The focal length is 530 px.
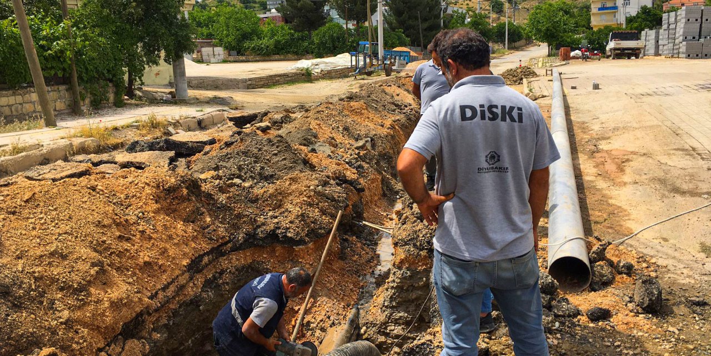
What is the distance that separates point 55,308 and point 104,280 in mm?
437

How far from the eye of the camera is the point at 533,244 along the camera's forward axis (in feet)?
8.03

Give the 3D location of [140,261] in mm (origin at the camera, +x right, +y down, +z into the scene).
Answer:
(-1885, 727, 4656)

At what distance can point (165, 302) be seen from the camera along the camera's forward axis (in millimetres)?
4648

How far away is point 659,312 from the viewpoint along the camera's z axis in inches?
155

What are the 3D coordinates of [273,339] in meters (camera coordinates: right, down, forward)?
(-0.67, 1.30, 4.29)

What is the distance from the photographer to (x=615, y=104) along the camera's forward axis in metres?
12.6

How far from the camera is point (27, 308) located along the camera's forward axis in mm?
3859

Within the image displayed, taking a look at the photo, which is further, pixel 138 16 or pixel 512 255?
pixel 138 16

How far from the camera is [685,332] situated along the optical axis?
3.68 metres

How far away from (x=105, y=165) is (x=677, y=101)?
1258 centimetres

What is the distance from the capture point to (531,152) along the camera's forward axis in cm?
241

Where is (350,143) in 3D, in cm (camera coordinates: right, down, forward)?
(-9, -60, 927)

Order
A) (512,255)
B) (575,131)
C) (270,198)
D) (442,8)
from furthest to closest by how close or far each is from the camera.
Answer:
(442,8) → (575,131) → (270,198) → (512,255)

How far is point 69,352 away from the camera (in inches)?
151

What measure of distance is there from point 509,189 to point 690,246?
12.1ft

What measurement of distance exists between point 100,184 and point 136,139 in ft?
14.4

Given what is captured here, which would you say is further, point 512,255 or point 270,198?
point 270,198

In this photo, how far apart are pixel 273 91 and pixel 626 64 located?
58.6 ft

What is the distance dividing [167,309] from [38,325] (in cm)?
107

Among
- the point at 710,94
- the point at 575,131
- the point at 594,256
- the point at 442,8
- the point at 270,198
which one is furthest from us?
the point at 442,8

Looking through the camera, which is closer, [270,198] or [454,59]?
[454,59]

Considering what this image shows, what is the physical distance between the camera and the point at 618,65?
26297 mm
